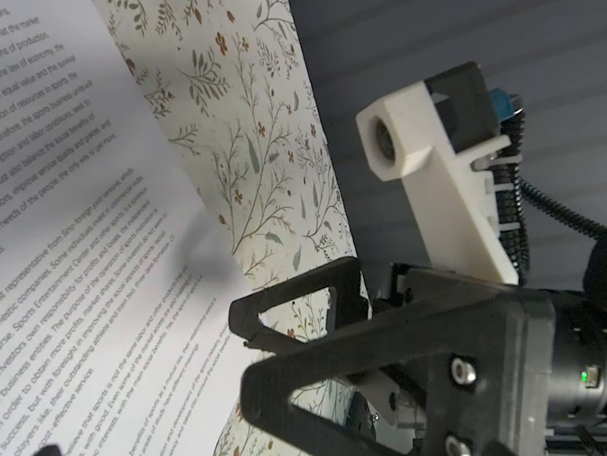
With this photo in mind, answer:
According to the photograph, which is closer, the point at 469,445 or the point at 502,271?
the point at 469,445

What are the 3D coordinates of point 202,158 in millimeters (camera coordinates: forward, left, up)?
(296, 74, 47)

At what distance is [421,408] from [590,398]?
64mm

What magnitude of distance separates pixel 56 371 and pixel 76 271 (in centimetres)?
4.2

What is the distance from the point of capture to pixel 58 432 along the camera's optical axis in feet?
0.545

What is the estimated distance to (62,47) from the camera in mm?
197

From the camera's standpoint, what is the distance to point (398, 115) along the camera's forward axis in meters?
0.169

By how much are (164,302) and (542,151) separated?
1.711 ft

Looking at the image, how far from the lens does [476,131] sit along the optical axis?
0.171 m

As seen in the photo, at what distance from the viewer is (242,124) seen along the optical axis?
35.8cm

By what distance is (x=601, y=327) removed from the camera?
18.3cm

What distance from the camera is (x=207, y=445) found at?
0.828 ft

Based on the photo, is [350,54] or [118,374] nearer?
[118,374]

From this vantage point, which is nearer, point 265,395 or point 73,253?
point 265,395

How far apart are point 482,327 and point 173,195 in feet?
0.647

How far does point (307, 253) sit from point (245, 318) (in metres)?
0.229

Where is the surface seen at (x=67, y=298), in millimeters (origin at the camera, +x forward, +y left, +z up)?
(179, 108, -30)

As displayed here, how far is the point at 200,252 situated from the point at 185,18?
0.165m

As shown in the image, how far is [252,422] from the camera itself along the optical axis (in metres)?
0.121

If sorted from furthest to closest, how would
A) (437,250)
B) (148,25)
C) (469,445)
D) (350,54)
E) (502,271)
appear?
(350,54) > (148,25) > (437,250) > (502,271) > (469,445)

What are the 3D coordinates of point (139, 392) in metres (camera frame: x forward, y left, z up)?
(0.209, 0.086, -0.080)

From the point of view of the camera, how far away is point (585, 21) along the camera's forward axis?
504mm

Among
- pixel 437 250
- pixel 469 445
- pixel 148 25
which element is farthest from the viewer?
pixel 148 25
